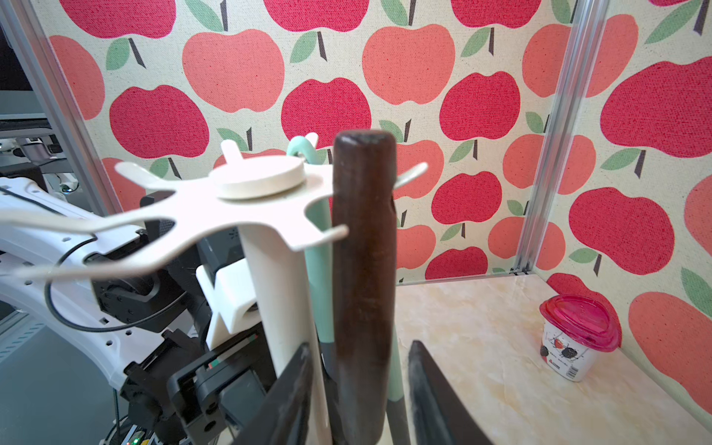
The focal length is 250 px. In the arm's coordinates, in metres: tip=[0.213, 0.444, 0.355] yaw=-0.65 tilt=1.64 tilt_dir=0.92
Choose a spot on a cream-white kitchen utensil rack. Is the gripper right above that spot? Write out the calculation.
Cream-white kitchen utensil rack: at (254, 180)
Where the gripper would land: (359, 356)
Offset right in the image ≈ -0.027 m
Offset up in the image ≈ -0.004 m
Image right, in the arm's axes = (cos(yaw), sin(yaw)) = (cos(-0.65), sin(-0.65)) = (0.796, -0.605)
Image up, in the arm's axes = (-sin(yaw), cos(yaw)) = (0.605, 0.796)
Move = offset right × image right + offset up × image up = -0.027 × (0.796, -0.605) + (-0.004) × (0.605, 0.796) = (-0.024, 0.013) m
Target = tip + move = (0.213, 0.444) + (-0.024, 0.013) = (0.189, 0.457) m
Length of the move = √((-0.024)² + 0.013²) = 0.027 m
Lined up (within 0.02 m)? 0.027 ≥ 0.02, so no
